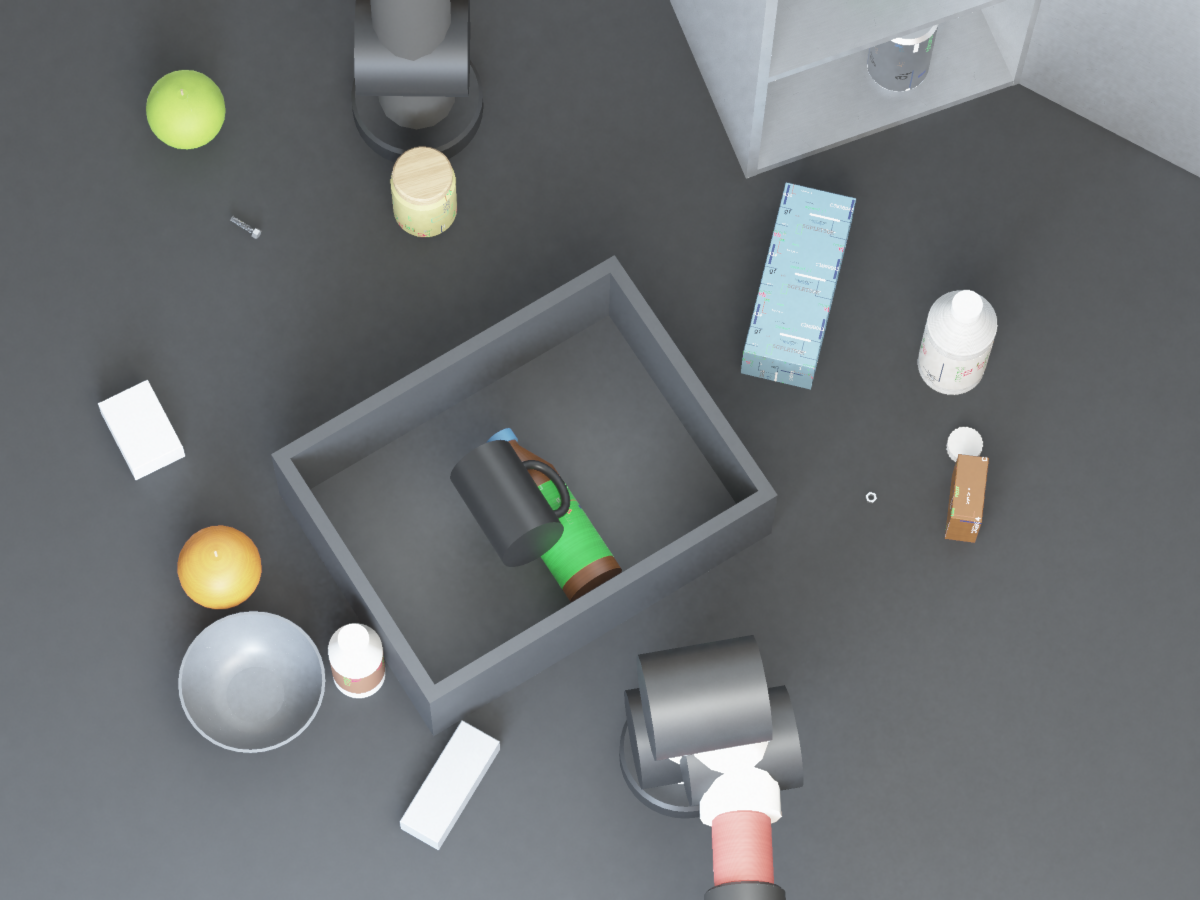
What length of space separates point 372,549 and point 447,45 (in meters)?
0.512

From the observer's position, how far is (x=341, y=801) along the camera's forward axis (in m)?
3.824

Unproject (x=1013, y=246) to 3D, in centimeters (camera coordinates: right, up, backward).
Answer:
(43.0, 21.1, -402.9)

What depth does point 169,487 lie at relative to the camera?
3.931 meters

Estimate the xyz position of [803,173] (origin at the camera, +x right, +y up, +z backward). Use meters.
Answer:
(0.213, 0.289, -4.054)

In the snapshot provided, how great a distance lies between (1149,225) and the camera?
4038mm

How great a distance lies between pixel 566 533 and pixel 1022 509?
1.540 ft

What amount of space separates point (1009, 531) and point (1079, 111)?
0.470 m

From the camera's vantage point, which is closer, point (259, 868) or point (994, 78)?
point (259, 868)

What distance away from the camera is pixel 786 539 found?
3919 mm

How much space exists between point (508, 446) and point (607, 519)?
0.150 meters

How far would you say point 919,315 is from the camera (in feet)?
13.129

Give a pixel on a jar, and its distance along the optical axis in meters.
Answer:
(423, 192), 3.938 meters

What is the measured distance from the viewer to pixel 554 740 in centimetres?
384.7

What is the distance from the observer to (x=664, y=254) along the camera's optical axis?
4.022m

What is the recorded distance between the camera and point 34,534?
3.913 m
